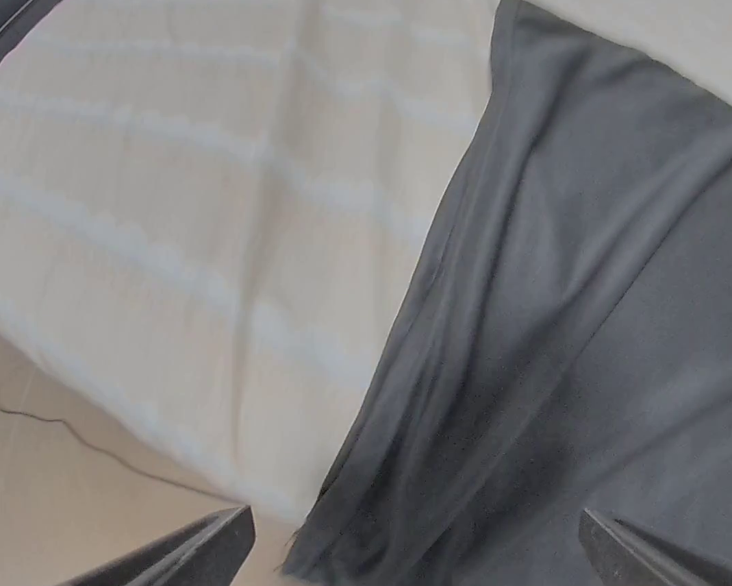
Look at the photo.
* **depth of the spot at x=422, y=86:** 8.3 inches
* **the spot at x=246, y=306 vs the spot at x=381, y=55 nearer:** The spot at x=246, y=306
* **Euclidean distance the spot at x=333, y=441 to the spot at x=607, y=360:** 5.4 inches
* **Euclidean distance the spot at x=246, y=306 to the spot at x=403, y=418:** 3.6 inches
* **3D distance between the spot at x=422, y=86 and the spot at x=381, y=55:** 1.6 inches
* **the spot at x=607, y=360 observed depth:** 5.7 inches
* **farther one between the spot at x=178, y=70 and the spot at x=403, y=418:** The spot at x=178, y=70
* **the spot at x=333, y=441 z distance from camera:** 5.9 inches
